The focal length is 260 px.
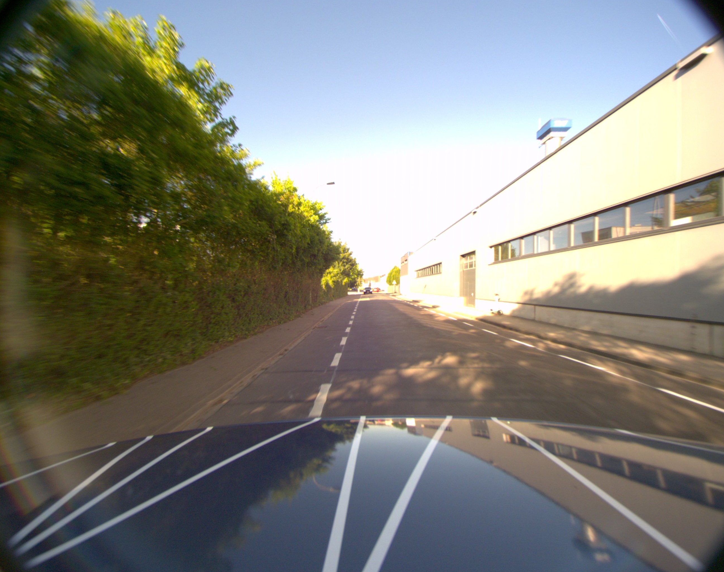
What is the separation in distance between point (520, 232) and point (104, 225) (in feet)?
49.9

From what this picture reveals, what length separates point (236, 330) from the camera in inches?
295

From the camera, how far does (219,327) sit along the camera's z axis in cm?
665

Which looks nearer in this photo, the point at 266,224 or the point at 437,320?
the point at 266,224

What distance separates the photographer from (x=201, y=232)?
4.56 meters

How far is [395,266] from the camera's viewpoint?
2864 inches

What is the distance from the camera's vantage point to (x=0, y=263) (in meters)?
2.62

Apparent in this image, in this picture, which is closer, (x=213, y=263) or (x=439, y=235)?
(x=213, y=263)

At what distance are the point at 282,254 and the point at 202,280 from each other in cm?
310

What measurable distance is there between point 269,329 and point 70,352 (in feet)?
21.5

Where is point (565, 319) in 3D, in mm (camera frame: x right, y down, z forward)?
(8112, 1319, 10120)

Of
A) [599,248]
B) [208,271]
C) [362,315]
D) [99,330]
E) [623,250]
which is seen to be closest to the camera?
[99,330]

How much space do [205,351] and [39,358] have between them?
3211 mm

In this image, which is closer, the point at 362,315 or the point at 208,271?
the point at 208,271

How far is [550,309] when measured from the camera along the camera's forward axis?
10906 millimetres

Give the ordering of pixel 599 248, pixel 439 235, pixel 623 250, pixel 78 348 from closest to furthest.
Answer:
pixel 78 348 → pixel 623 250 → pixel 599 248 → pixel 439 235

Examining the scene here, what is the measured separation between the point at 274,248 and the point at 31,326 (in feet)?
17.4

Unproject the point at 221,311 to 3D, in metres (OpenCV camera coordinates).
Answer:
(-3.59, 0.65, 6.54)

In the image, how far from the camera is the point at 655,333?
6.92m

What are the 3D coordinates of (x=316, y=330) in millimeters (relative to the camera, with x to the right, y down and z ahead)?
(-1896, 1852, 10583)

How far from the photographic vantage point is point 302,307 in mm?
15066

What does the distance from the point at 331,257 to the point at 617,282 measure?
12.1m

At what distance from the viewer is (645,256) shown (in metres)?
7.20
